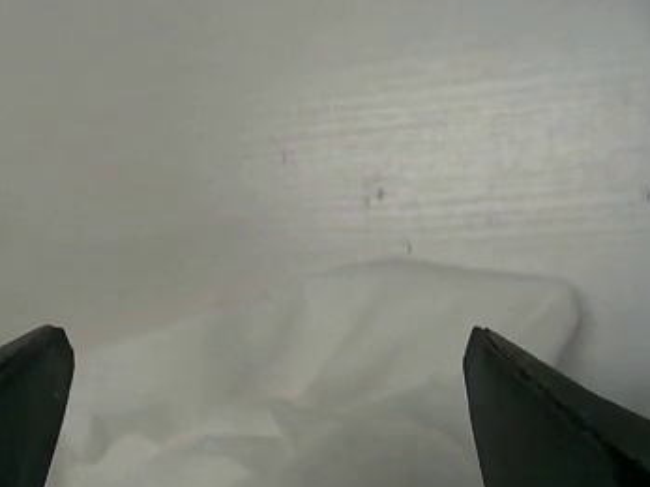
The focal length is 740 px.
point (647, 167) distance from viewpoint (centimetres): 25.0
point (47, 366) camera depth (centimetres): 13.3
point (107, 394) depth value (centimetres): 29.9
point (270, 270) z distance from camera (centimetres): 29.1
